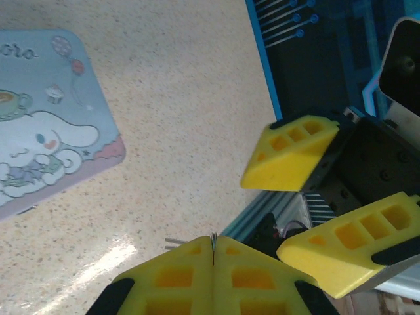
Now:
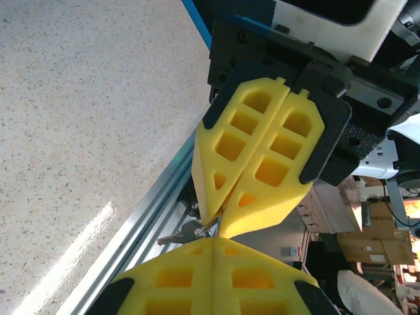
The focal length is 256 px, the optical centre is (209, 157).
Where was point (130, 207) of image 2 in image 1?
hidden
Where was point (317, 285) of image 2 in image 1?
on the gripper
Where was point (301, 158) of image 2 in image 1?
moved
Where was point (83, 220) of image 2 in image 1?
hidden
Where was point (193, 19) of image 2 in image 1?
[271, 100]
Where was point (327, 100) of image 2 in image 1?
moved
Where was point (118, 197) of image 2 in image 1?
hidden
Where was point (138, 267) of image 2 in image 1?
on the gripper
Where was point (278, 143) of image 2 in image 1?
moved
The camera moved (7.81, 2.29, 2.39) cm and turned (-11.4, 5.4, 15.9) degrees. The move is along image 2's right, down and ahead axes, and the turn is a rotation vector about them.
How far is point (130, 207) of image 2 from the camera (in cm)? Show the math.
Same point in image 1: hidden, so can't triangulate
Depth by eye ≈ 39.0 cm
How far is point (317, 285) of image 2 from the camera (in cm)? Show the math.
Same point in image 1: it moves with the camera, so can't triangulate
Depth by eye ≈ 6.1 cm
